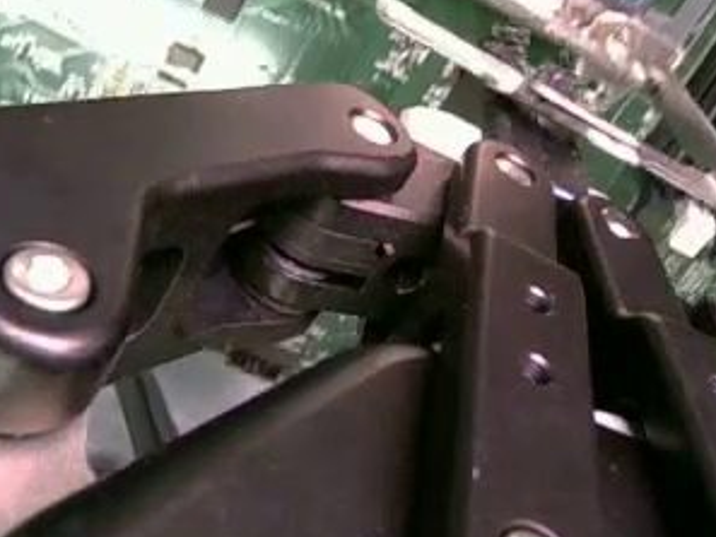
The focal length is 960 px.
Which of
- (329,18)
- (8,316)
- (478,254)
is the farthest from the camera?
(329,18)

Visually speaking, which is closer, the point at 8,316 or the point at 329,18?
the point at 8,316

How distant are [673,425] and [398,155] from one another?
0.143ft

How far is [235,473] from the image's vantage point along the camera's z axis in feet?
0.230

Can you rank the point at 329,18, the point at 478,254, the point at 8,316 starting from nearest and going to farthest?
the point at 8,316 → the point at 478,254 → the point at 329,18

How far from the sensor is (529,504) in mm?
69

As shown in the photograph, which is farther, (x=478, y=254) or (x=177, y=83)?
(x=177, y=83)

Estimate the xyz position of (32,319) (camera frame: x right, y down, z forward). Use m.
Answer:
(-0.023, 0.003, 0.069)

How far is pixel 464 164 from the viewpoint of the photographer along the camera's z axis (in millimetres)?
120

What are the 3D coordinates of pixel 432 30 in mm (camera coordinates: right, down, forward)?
(15, -48, 187)

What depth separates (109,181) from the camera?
0.278ft

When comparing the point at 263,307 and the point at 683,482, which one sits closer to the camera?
the point at 683,482

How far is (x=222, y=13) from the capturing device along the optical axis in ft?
0.563

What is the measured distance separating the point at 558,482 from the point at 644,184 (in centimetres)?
13.7

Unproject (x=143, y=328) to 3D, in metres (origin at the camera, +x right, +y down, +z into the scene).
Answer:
(-0.021, 0.006, 0.098)

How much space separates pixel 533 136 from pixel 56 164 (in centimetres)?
7.8

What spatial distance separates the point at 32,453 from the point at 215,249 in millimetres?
35

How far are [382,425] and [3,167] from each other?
38 millimetres

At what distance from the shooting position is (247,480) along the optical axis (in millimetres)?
70

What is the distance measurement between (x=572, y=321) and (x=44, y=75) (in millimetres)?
140

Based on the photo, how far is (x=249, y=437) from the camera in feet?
0.243

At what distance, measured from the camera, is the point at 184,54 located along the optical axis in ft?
0.632

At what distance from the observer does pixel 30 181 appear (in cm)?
8.0
